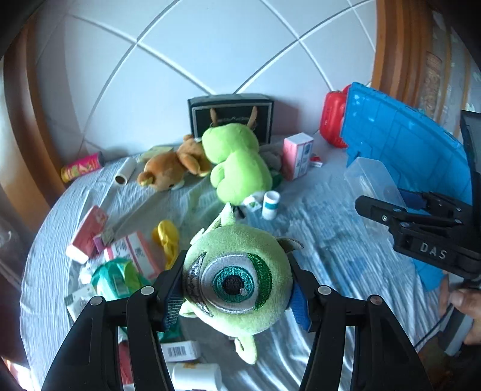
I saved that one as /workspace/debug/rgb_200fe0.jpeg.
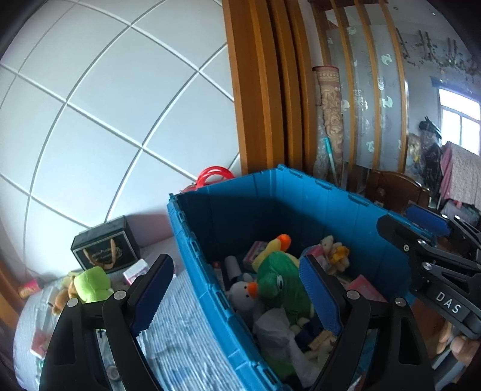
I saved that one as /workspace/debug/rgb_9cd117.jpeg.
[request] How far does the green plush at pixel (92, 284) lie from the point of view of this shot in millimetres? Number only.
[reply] 413
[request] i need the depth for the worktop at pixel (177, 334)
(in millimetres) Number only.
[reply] 416
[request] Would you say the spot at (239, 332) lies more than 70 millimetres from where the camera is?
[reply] yes
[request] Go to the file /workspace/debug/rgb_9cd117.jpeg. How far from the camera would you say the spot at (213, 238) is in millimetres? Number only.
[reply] 626
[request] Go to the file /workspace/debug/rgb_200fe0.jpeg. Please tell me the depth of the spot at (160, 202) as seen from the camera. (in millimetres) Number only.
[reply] 448
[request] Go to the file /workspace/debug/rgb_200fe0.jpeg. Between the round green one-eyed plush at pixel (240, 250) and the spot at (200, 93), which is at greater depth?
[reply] spot at (200, 93)
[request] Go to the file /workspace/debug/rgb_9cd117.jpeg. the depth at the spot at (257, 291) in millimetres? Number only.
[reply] 258
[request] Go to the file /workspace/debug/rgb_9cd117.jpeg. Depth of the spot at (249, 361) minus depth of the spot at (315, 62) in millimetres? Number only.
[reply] -855
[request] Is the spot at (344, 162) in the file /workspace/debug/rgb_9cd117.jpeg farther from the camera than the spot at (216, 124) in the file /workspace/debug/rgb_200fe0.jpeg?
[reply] yes
